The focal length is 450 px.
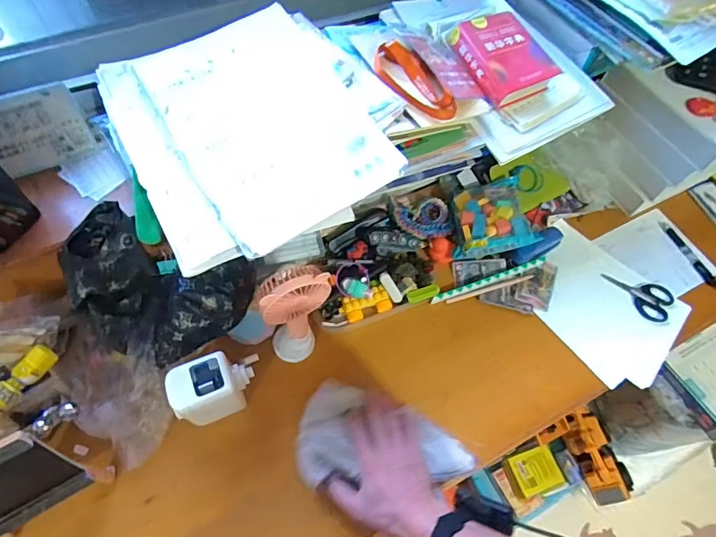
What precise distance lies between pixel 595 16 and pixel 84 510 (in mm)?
979

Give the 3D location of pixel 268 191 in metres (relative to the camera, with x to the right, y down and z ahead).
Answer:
(-0.102, -0.087, 0.507)

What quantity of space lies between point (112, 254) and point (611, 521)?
1428 mm

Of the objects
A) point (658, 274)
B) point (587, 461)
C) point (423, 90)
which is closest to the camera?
point (423, 90)

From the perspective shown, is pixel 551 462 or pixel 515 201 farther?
pixel 551 462

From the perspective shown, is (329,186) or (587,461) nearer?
(329,186)

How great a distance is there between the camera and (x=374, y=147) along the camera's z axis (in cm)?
52.4

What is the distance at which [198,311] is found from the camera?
0.584 m

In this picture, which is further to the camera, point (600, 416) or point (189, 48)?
point (600, 416)

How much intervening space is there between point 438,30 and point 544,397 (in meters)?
0.578

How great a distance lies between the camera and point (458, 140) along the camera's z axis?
23.73 inches

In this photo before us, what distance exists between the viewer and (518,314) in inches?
29.14

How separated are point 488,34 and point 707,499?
4.841 ft

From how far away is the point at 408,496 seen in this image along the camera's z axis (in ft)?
1.732

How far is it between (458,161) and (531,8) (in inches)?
13.98

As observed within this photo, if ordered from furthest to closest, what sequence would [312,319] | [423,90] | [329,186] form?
[312,319]
[423,90]
[329,186]

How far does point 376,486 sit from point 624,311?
0.512 meters

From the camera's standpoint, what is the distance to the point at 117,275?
531 millimetres

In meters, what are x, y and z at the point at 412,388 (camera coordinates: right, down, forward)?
(0.086, 0.188, 0.703)

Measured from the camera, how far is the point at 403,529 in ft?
1.648

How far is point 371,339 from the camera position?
71.8cm

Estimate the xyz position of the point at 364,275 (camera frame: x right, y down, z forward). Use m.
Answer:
(0.010, 0.011, 0.712)

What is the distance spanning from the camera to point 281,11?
59.5cm
